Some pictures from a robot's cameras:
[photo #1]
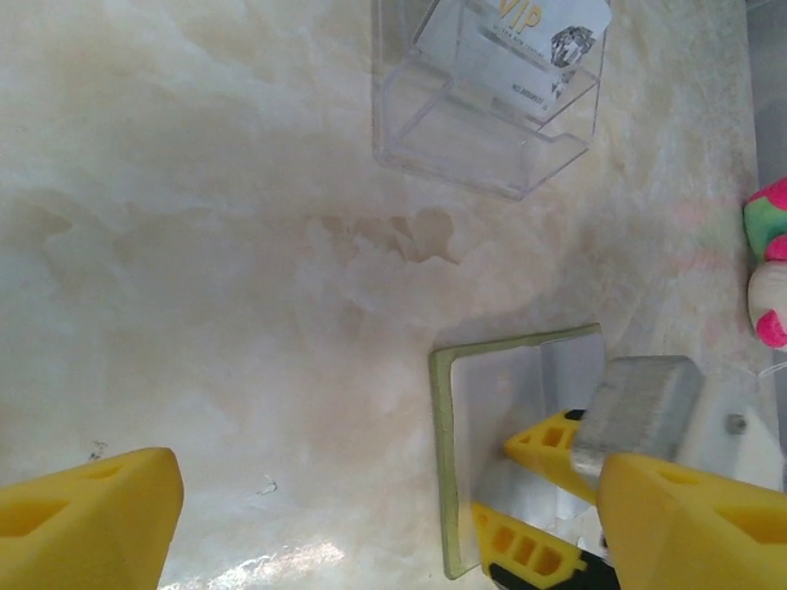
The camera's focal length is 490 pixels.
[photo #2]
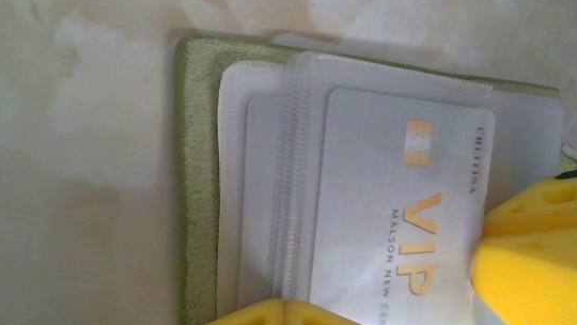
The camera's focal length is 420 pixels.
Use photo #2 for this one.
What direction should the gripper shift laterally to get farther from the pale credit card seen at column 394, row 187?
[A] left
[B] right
[A]

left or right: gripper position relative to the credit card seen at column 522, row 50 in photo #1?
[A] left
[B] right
[A]

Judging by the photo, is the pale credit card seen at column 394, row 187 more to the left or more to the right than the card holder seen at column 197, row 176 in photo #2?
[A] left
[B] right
[B]

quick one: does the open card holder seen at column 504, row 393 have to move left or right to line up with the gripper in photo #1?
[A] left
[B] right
[A]

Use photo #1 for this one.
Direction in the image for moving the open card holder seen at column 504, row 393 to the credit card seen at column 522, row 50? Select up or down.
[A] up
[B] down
[A]

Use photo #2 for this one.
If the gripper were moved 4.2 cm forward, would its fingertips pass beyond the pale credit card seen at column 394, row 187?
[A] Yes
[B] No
[A]

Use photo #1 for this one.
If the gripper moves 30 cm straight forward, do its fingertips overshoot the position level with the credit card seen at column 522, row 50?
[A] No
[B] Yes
[B]

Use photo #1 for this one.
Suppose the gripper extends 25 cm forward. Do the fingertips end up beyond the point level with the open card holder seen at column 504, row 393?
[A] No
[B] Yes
[B]

